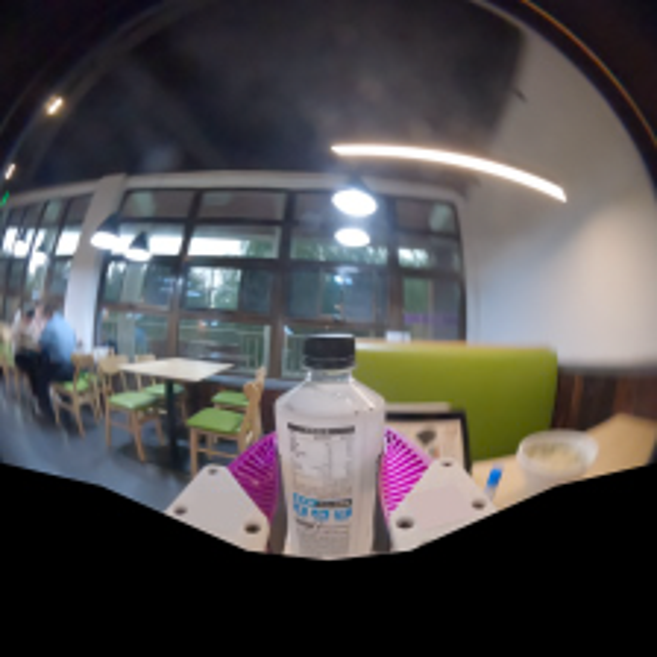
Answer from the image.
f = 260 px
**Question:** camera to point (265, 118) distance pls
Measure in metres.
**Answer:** 1.833 m, roughly.

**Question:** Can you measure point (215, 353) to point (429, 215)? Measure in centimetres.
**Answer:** Roughly 327.9 cm in a straight line.

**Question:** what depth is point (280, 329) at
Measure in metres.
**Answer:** It's about 2.925 m away.

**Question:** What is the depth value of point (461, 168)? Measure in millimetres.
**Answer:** I'd say 2264 mm.

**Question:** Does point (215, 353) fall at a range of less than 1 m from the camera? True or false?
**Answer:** false

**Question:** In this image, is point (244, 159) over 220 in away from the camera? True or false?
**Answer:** false

